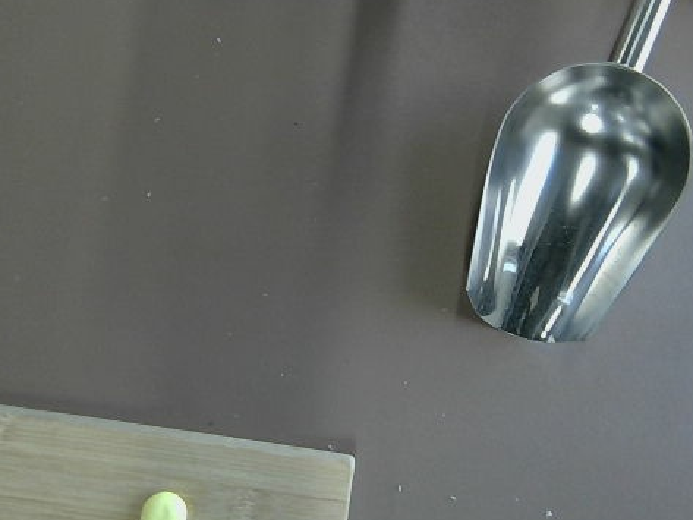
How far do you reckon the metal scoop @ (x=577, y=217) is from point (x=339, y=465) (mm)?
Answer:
177
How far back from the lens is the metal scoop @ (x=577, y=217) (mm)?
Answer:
344
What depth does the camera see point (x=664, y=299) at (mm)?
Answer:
367
